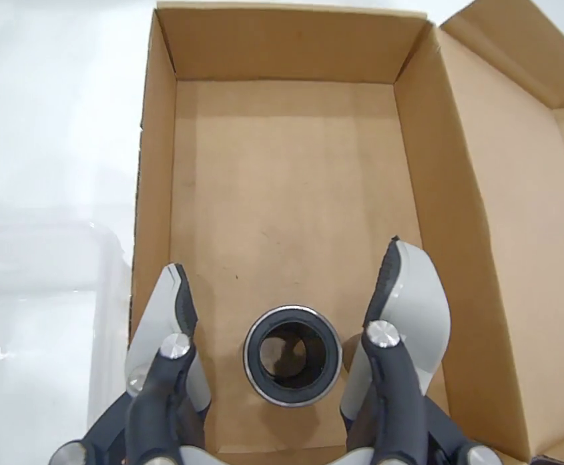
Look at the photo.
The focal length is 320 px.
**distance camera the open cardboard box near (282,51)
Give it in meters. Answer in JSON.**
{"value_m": 0.278}

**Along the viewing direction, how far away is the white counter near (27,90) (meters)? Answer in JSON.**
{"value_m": 0.293}

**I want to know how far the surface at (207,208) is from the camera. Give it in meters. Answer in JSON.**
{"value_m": 0.261}

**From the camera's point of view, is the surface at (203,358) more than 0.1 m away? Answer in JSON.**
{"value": true}

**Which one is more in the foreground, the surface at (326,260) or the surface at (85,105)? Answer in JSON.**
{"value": "surface at (326,260)"}

